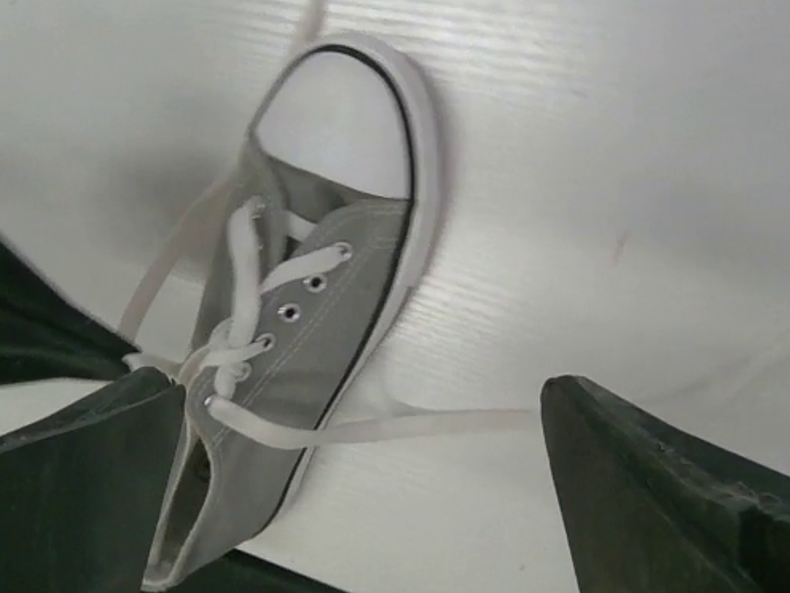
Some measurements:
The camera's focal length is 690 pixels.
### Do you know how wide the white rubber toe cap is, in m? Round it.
About 0.06 m

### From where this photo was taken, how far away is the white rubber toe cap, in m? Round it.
About 0.27 m

